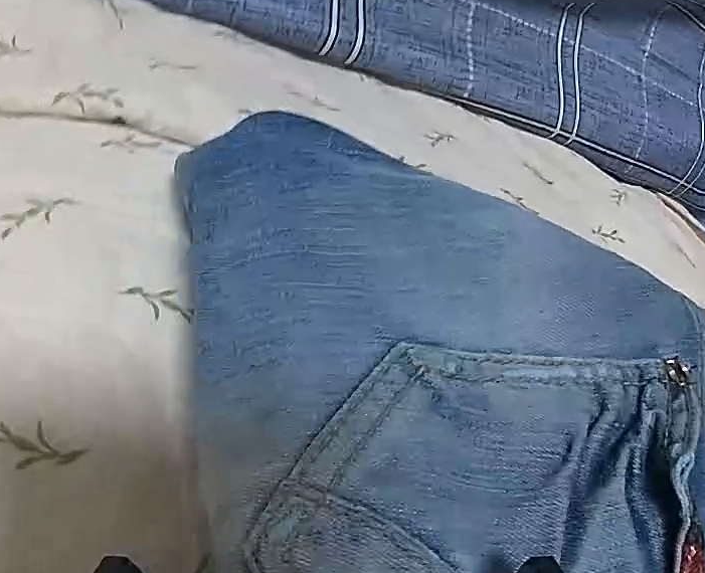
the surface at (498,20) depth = 35.0 centimetres
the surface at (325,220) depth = 15.3 centimetres
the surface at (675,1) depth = 37.3 centimetres
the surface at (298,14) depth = 29.1 centimetres
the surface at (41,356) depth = 14.0 centimetres
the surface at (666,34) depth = 40.7 centimetres
